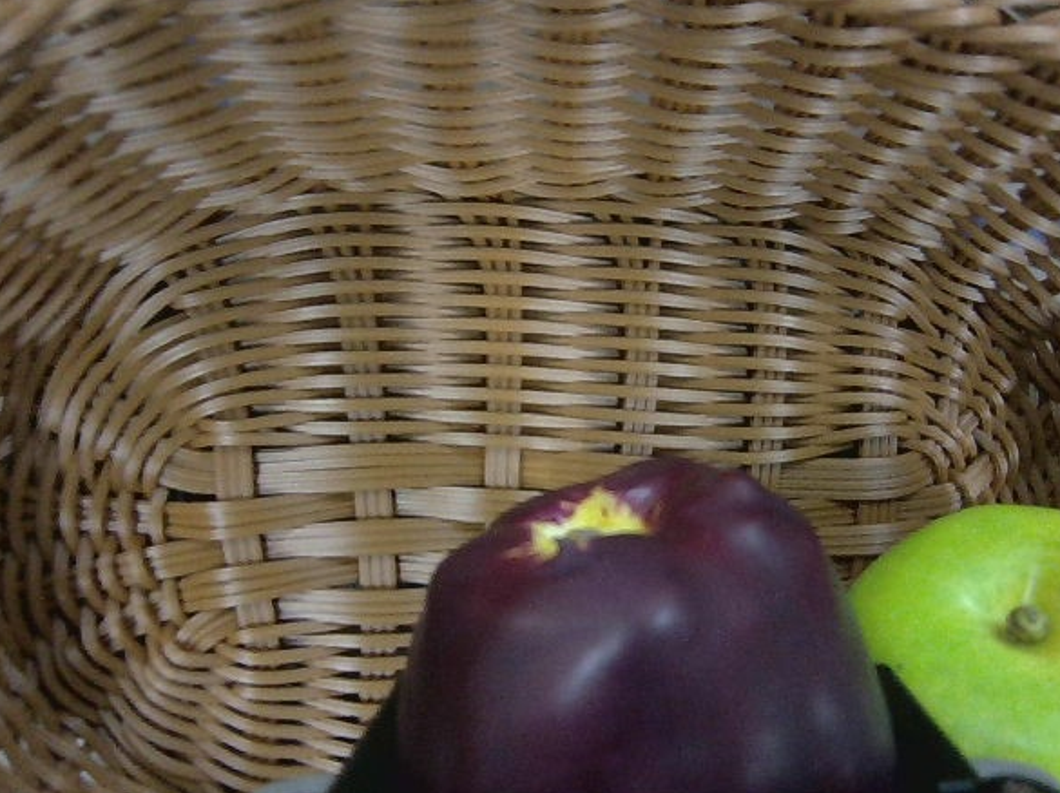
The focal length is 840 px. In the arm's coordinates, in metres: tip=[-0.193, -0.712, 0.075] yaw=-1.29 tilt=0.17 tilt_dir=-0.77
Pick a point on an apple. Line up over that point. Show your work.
Apple: at (638, 658)
Spot straight below the gripper: (590, 614)
Gap right in the picture ~ -0.009 m, ignoring height (the point only appears right of the landing spot because of the viewpoint)
Gap up in the picture ~ 0.023 m, ignoring height (the point only appears below the landing spot because of the viewpoint)
Picture right, in the arm's axes = (cos(yaw), sin(yaw)) = (cos(-1.29), sin(-1.29)) = (0.277, -0.961)
Picture up, in the arm's axes = (-sin(yaw), cos(yaw)) = (0.961, 0.277)
Move = gap right * picture right + gap up * picture up = -0.009 * (0.277, -0.961) + 0.023 * (0.961, 0.277) = (0.020, 0.015) m
New position = tip + move = (-0.193, -0.712) + (0.020, 0.015) = (-0.173, -0.697) m
Distance to move = sqrt(0.020**2 + 0.015**2) = 0.025 m
Lined up before the move (within 0.02 m)? 0.025 >= 0.02, so no
